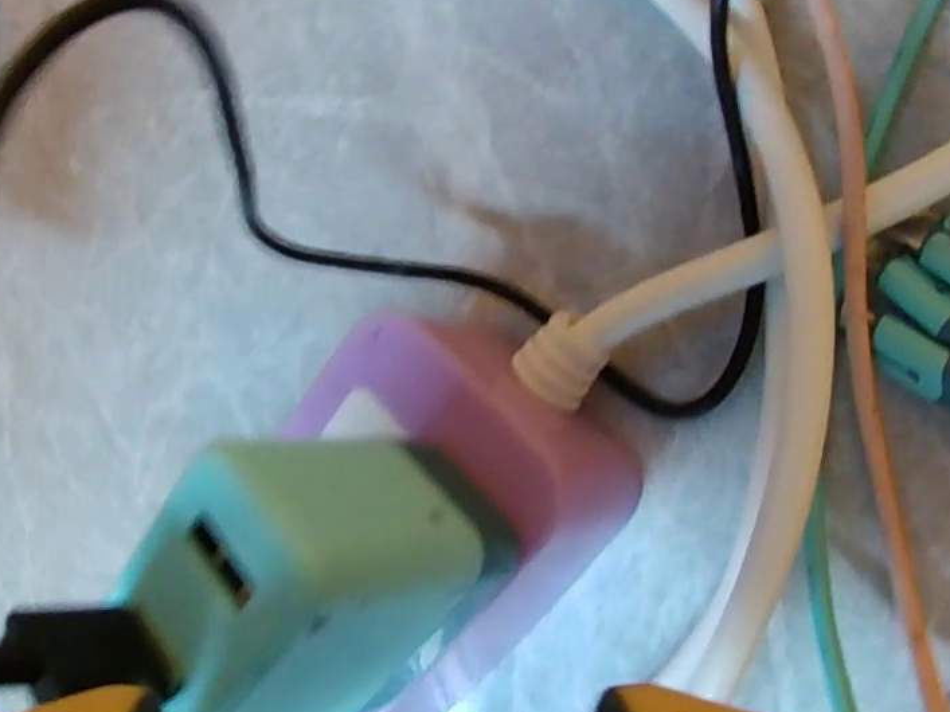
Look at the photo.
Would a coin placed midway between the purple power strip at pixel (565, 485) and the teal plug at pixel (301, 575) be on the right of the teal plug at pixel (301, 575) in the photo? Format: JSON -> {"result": "yes"}
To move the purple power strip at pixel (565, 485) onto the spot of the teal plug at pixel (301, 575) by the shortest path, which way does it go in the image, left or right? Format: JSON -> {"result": "left"}
